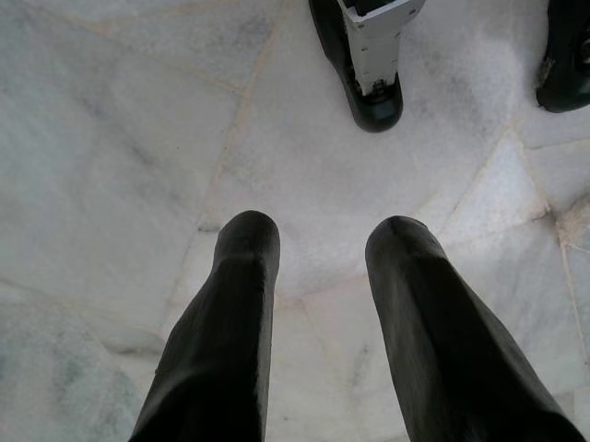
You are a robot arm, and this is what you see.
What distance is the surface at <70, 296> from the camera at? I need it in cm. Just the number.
55.5

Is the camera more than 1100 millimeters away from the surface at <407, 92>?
no

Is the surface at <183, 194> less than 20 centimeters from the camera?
no

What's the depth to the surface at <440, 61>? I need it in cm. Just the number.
45.1

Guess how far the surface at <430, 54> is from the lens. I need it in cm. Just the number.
44.8

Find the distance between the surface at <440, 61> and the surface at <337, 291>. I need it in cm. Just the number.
33.6

